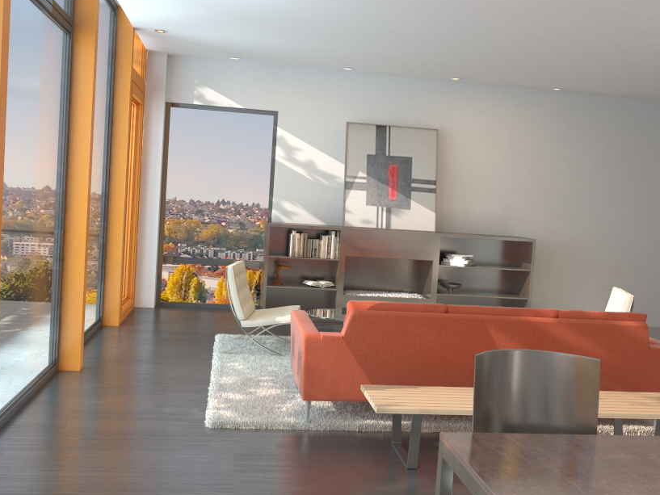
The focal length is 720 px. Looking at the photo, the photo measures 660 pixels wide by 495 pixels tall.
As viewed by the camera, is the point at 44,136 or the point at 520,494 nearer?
the point at 520,494

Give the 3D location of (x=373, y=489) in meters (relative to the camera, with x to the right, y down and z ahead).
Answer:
(0.23, 1.25, 3.72)

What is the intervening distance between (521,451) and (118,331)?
19.0 feet

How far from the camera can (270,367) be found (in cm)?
608

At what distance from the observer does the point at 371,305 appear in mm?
4582

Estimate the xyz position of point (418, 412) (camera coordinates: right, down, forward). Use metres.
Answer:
(0.49, 0.92, 3.99)

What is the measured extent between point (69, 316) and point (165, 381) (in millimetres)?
934

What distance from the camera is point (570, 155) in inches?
382

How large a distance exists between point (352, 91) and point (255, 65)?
1280 millimetres

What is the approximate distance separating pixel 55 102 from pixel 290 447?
302 cm

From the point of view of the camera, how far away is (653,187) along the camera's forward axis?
32.5ft

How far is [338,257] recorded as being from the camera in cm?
879

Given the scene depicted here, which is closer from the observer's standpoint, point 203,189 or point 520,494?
point 520,494

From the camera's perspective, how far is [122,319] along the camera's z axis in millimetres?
7943

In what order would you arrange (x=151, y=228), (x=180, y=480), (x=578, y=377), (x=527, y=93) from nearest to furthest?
1. (x=578, y=377)
2. (x=180, y=480)
3. (x=151, y=228)
4. (x=527, y=93)

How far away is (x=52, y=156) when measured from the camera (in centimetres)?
526

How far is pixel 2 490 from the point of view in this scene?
11.3 ft

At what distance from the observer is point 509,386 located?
2659 mm

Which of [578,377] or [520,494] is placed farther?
[578,377]

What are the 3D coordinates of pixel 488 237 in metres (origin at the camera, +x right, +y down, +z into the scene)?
(1.98, -0.13, 8.92)

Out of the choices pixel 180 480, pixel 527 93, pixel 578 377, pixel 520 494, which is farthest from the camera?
pixel 527 93

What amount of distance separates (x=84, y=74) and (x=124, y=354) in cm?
243

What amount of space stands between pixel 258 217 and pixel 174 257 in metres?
1.19
